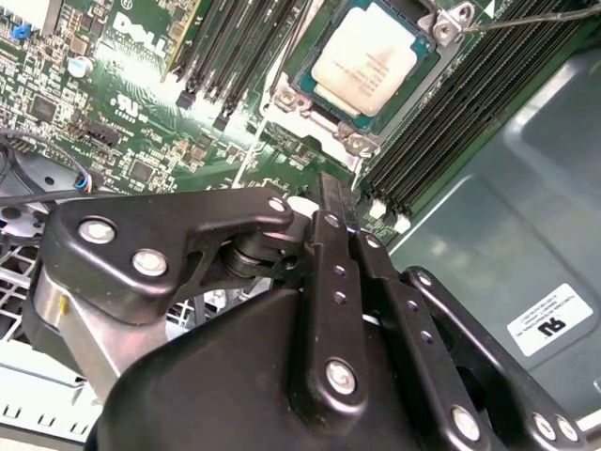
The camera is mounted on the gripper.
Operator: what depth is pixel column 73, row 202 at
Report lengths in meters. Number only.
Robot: 0.073
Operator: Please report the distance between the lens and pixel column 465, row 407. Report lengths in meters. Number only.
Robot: 0.069
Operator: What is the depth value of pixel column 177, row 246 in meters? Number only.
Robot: 0.077
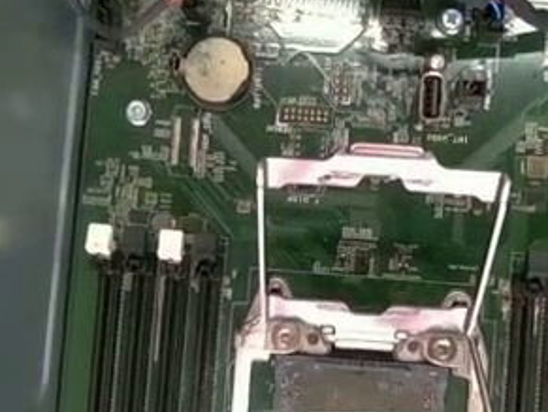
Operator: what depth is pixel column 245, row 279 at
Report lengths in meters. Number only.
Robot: 0.228
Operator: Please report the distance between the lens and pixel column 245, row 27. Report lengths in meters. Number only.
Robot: 0.234
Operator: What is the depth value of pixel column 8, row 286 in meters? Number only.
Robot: 0.196
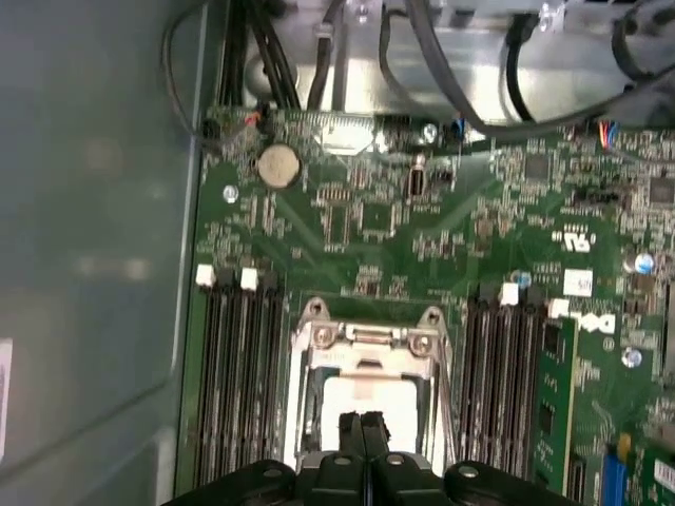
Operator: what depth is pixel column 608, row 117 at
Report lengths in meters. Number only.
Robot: 0.203
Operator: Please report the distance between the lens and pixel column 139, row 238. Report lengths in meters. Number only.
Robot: 0.161
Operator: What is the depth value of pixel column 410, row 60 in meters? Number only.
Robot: 0.216
